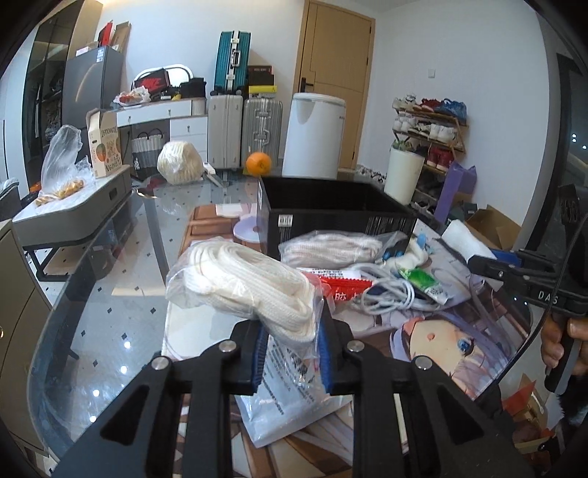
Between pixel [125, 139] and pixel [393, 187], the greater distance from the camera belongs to pixel [125, 139].
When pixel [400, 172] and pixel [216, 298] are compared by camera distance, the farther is pixel [400, 172].
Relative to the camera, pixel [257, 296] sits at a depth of 8.9 cm.
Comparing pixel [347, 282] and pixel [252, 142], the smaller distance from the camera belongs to pixel [347, 282].
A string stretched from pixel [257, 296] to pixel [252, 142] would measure 199.6 cm.
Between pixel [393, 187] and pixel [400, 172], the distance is 4.1 cm.
